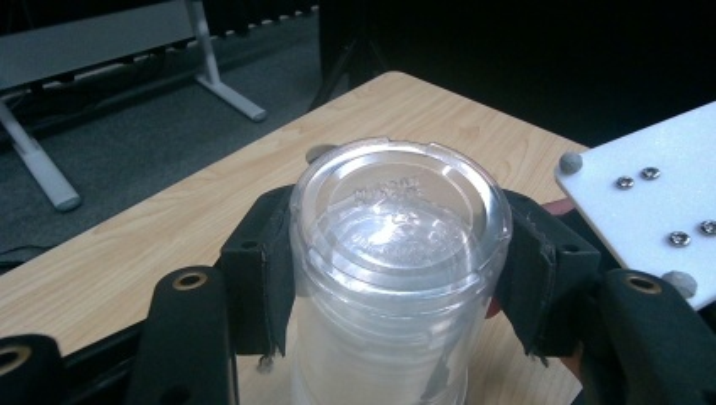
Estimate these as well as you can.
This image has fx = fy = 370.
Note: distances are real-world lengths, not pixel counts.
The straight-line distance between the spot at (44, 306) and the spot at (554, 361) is 39.7 cm.
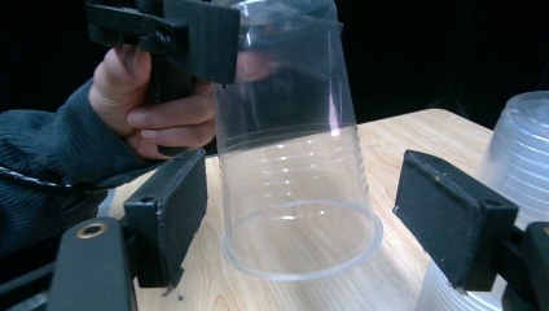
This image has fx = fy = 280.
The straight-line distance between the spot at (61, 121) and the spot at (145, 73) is 11.9 cm.
